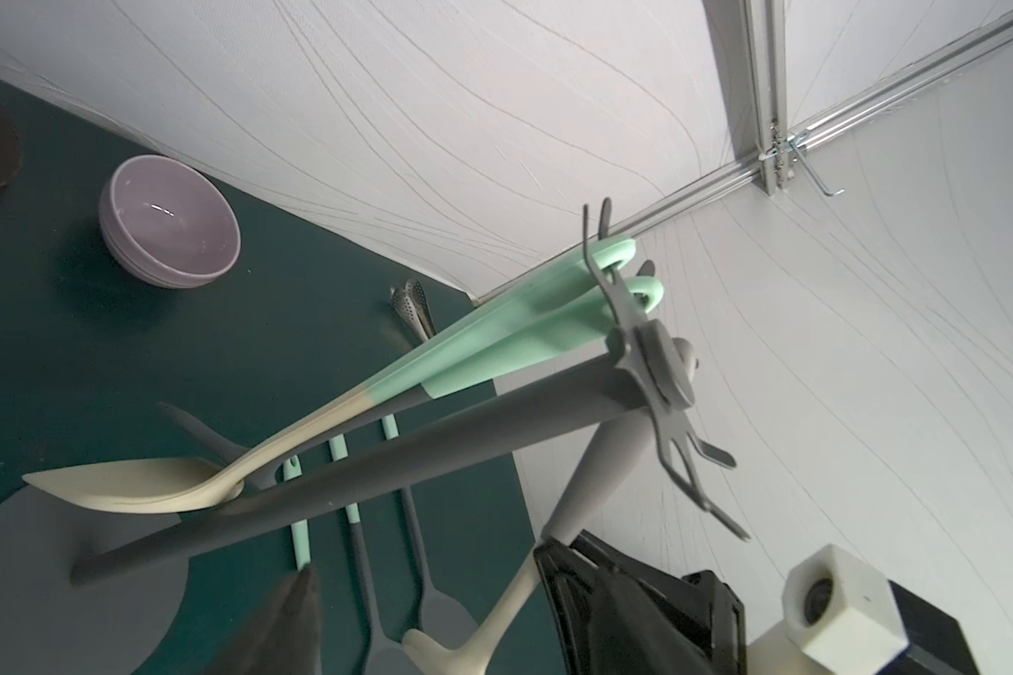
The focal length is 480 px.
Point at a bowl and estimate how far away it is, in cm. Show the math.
Location: (170, 229)
Opposite edges: (133, 275), (203, 176)
Size in the image = sqrt((203 - 133)^2 + (275 - 176)^2) = 121 px
Actual size: about 11.5 cm
Distance from the camera = focal length * actual size / size in the image = 480 * 11.5 / 121 = 45.6 cm
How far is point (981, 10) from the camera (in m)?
0.635
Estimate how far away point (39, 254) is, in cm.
38.5
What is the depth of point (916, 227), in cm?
68.4
